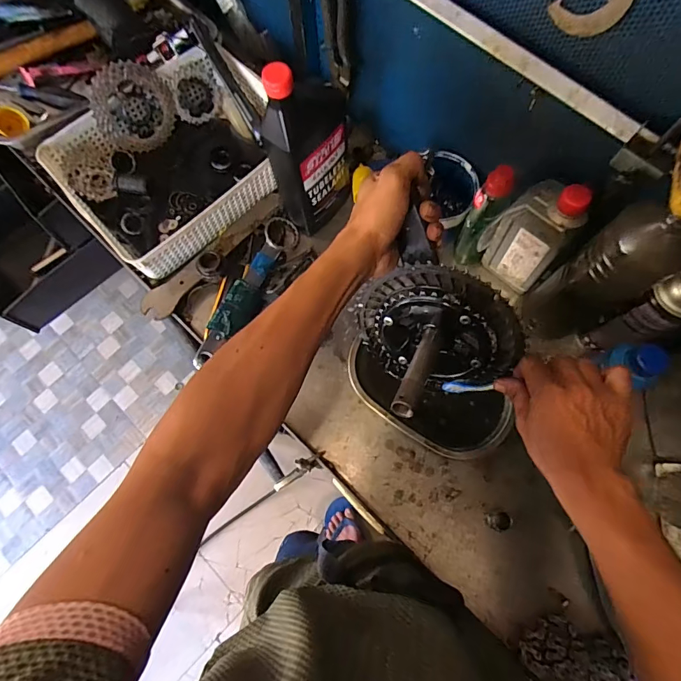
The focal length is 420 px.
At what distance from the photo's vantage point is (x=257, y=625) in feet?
1.32

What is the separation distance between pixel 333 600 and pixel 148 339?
1349 millimetres

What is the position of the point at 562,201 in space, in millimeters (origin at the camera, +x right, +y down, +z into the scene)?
(239, -149, 451)

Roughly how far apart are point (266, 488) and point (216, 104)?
109.2cm

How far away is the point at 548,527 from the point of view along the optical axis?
50.5 cm

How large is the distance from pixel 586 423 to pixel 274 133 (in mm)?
431

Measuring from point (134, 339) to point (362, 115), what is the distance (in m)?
1.17

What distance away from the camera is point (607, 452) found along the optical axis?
36.7 centimetres

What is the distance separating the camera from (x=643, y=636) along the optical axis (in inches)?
12.84

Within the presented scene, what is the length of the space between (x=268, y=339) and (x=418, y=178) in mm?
205

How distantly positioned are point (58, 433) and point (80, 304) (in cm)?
45.5

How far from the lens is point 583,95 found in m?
0.39

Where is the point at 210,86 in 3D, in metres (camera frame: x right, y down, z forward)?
(-0.211, -0.414, 0.682)

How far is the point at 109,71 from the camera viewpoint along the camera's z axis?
0.60 m

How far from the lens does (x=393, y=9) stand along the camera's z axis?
0.48 m

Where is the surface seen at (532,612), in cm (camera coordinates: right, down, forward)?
(22.1, 31.3, 48.1)

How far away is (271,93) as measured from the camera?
1.365 ft

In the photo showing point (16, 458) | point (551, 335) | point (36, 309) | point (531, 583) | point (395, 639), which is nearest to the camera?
point (395, 639)

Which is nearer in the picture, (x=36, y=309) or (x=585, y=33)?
(x=585, y=33)

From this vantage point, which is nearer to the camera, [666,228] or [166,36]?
[666,228]

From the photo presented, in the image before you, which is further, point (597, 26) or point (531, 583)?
point (531, 583)

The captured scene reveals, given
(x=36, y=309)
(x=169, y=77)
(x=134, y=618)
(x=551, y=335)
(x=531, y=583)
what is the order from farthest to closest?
(x=36, y=309)
(x=169, y=77)
(x=551, y=335)
(x=531, y=583)
(x=134, y=618)

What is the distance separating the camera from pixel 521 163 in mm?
522
